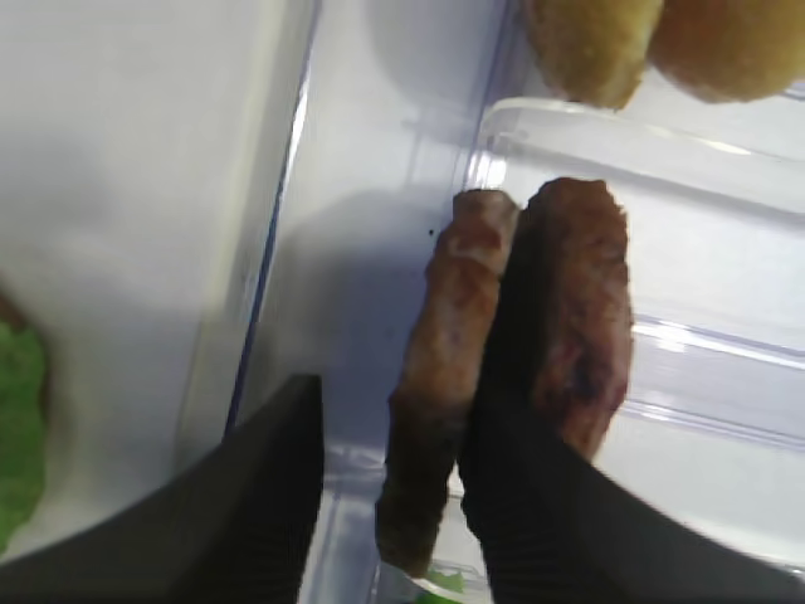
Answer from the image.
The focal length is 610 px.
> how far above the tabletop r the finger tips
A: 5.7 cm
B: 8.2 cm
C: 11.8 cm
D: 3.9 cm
B
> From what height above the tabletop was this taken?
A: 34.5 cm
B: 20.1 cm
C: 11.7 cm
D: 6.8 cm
B
